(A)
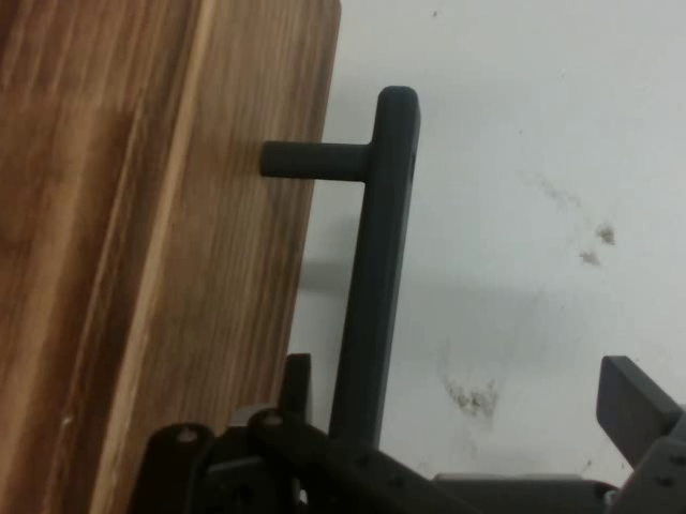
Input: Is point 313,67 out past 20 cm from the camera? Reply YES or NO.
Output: YES
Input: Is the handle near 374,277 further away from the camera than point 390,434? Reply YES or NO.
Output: NO
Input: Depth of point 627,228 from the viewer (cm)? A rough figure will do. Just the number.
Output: 27
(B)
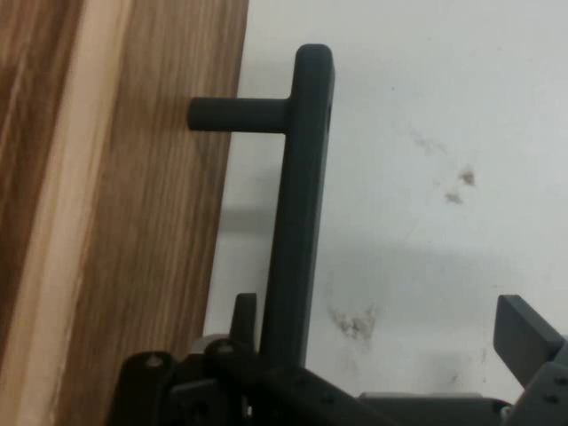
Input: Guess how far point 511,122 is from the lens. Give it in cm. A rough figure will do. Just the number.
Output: 25
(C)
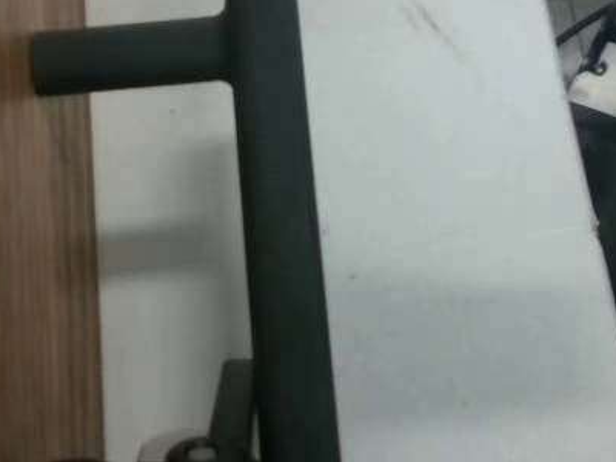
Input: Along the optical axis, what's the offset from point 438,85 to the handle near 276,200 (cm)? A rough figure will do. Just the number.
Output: -10
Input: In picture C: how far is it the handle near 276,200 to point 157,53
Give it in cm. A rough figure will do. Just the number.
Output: 4
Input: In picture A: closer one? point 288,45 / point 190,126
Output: point 190,126
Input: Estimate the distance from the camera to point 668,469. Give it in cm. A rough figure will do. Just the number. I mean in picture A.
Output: 11
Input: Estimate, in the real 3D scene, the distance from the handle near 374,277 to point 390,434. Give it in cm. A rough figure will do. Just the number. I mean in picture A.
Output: 9
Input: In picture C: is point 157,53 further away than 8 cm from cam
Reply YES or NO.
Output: YES
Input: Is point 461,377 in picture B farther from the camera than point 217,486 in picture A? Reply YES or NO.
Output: YES
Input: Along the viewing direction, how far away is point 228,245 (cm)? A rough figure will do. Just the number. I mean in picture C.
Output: 26
